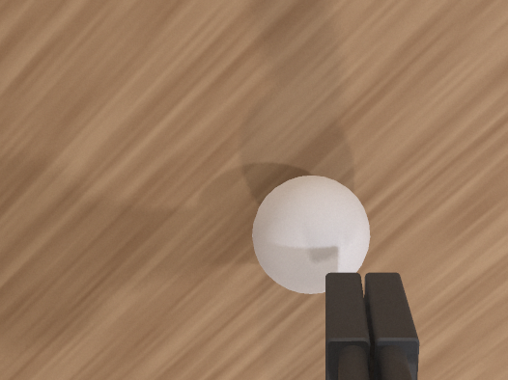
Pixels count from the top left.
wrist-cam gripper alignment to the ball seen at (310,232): left: 1.5 cm / up: 1.4 cm
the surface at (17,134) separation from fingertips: 13.8 cm
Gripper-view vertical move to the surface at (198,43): up
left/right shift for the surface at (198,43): left: 5.4 cm
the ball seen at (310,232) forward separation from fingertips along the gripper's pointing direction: 1.8 cm
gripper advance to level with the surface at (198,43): 5.6 cm
